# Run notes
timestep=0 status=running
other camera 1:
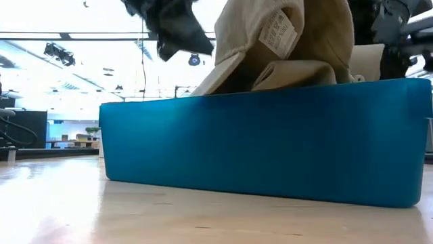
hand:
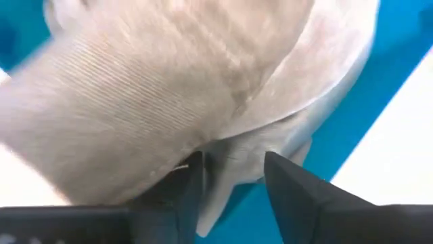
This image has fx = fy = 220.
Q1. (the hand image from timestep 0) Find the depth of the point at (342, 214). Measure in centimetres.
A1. 5.4 cm

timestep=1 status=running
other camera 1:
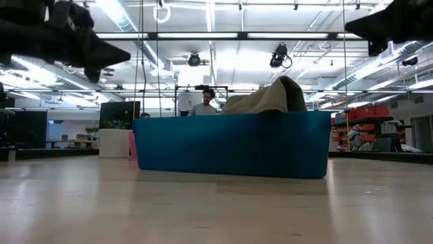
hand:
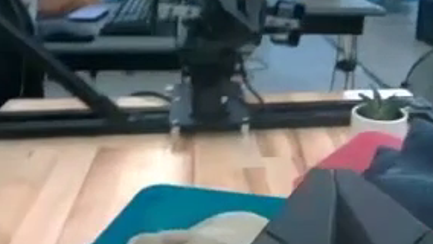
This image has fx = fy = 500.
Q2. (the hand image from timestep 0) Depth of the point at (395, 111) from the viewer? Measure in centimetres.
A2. 20.7 cm

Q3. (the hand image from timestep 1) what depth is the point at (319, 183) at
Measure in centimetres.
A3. 9.4 cm

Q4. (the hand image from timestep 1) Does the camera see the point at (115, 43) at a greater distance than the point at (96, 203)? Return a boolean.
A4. true

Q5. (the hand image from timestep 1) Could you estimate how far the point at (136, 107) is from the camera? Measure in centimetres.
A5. 85.1 cm

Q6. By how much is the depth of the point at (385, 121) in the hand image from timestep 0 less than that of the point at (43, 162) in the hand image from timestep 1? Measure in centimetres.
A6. 50.7 cm

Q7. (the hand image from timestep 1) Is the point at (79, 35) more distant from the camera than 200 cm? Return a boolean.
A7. false

